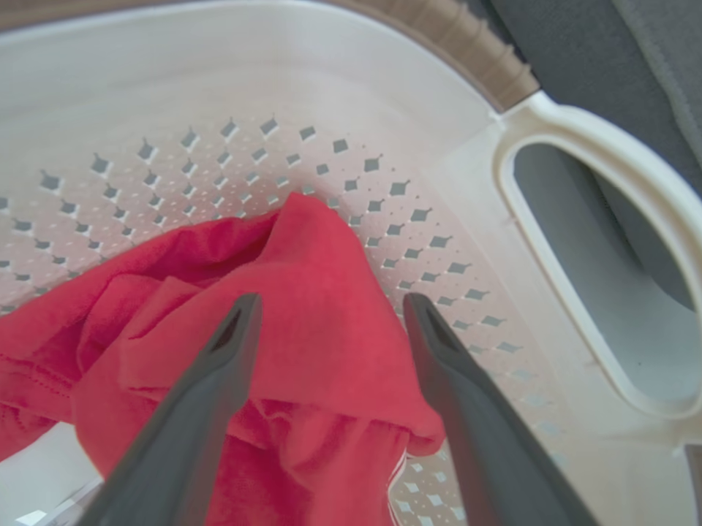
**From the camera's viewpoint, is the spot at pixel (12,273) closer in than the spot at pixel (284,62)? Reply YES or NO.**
NO.

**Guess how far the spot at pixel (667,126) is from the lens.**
23.0 cm.

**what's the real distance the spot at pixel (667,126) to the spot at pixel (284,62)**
27.4 cm.

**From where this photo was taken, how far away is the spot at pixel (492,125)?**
9.2 cm.

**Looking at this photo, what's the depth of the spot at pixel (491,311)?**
12.9 cm.

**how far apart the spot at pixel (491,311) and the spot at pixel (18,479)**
19.0 cm.

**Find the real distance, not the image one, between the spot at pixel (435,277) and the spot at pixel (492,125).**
6.2 cm.

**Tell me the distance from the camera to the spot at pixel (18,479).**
12.8 cm.

